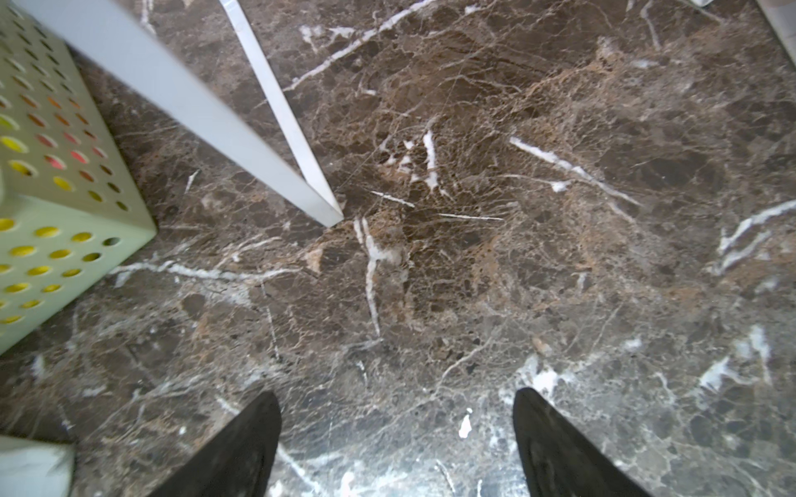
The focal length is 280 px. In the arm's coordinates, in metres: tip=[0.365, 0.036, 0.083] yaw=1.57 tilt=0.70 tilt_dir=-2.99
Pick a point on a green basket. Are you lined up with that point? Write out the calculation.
Green basket: pixel (76, 221)
Where the gripper would land if lowered straight down: (410, 365)
Error right in the image: about -0.175 m
Error up in the image: about 0.073 m
Image right, in the arm's axes = (cos(yaw), sin(yaw)) = (cos(1.57), sin(1.57)) = (0.001, 1.000)
Image up, in the arm's axes = (-sin(yaw), cos(yaw)) = (-1.000, 0.001)
Move = error right * image right + error up * image up = -0.175 * (0.001, 1.000) + 0.073 * (-1.000, 0.001) = (-0.073, -0.175) m
New position = tip + move = (0.365, 0.036) + (-0.073, -0.175) = (0.292, -0.139) m
Distance to move = sqrt((-0.073)^2 + (-0.175)^2) = 0.190 m
Lined up (within 0.02 m)? 0.190 >= 0.02, so no
